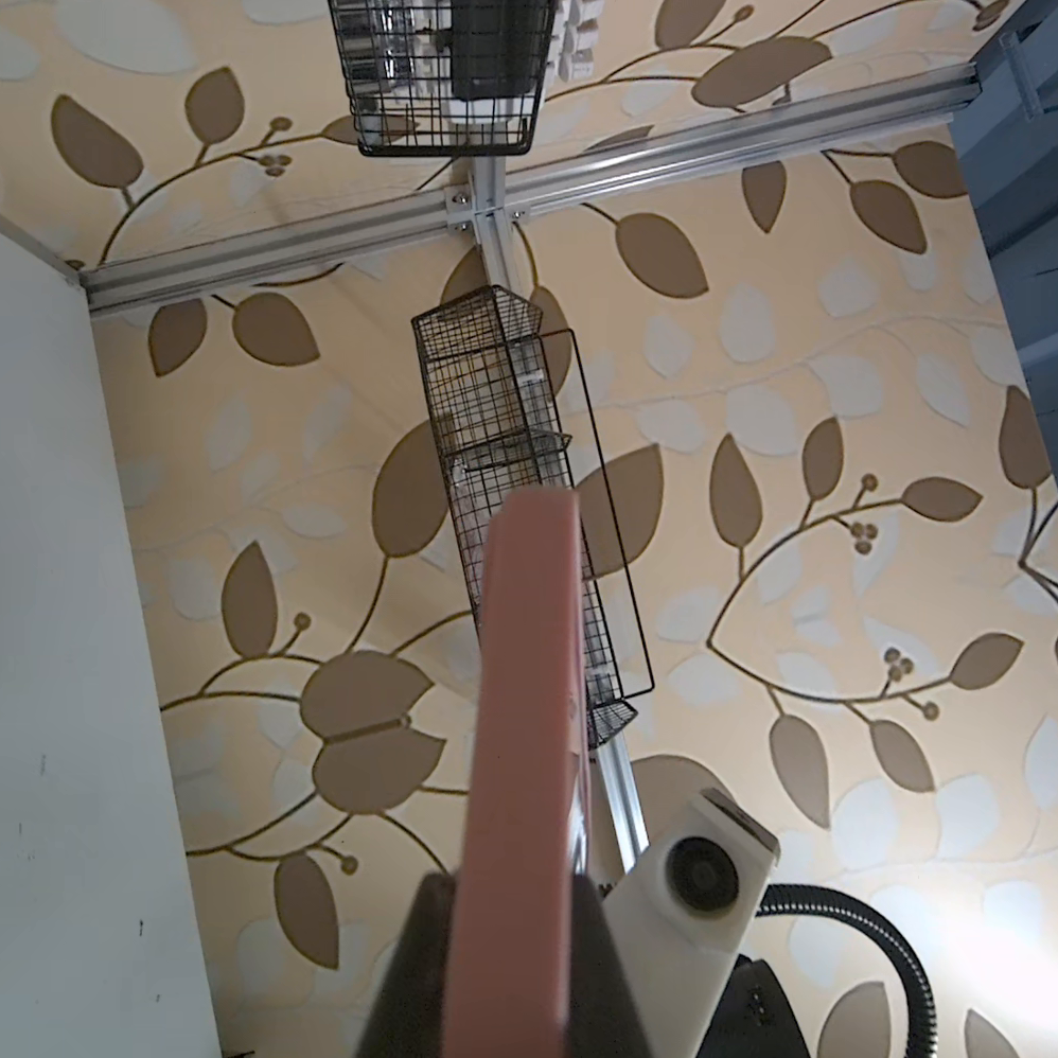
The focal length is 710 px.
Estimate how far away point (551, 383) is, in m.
0.742
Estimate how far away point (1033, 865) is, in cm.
70.6
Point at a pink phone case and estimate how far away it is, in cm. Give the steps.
Position in the image: (509, 923)
Endpoints: (468, 815), (570, 821)
Apparent span = √((570 - 468)² + (821 - 815)²) = 102 px
Actual span ≈ 1.0 cm
Depth = focal length · actual span / apparent span = 710 · 1.0 / 102 = 7.0 cm
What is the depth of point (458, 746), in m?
0.720
